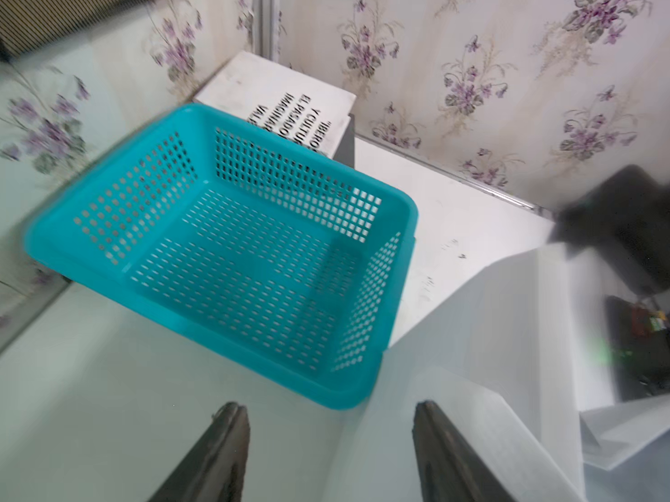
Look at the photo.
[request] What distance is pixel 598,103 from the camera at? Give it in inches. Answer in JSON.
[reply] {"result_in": 20.4}
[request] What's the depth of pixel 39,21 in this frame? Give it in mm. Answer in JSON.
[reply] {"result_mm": 208}
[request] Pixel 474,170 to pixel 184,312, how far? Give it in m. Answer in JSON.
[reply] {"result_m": 0.634}
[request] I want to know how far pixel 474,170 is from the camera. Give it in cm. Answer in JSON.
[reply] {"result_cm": 68.4}
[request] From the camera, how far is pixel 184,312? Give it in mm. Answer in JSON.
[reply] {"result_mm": 367}
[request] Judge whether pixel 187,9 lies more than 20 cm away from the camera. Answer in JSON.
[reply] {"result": true}
